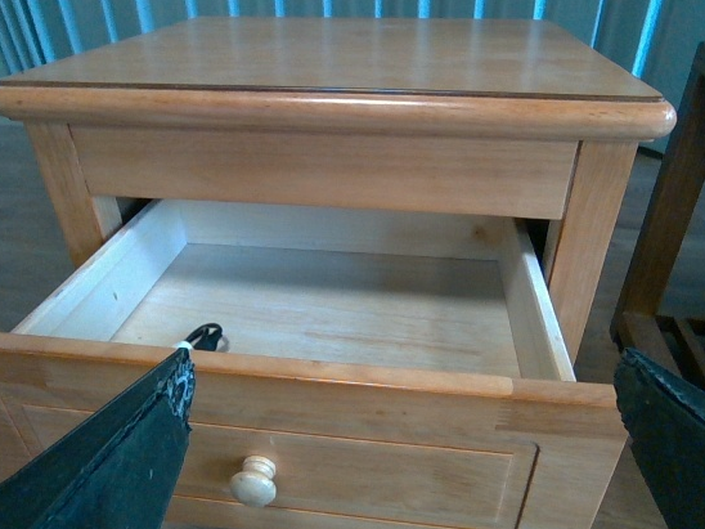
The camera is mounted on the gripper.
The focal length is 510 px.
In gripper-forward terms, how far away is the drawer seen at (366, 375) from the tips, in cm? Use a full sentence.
Along the gripper's pointing direction, the drawer seen at (366, 375) lies ahead of the fingertips by 10.5 cm.
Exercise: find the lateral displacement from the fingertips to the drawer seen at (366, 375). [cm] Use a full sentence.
The lateral shift required before the jaws line up with the drawer seen at (366, 375) is 0.2 cm left.
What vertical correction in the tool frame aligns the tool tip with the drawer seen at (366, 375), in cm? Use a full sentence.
For the arm to point straight at the drawer seen at (366, 375), its up/down shift in the gripper's own frame is 10.6 cm down.
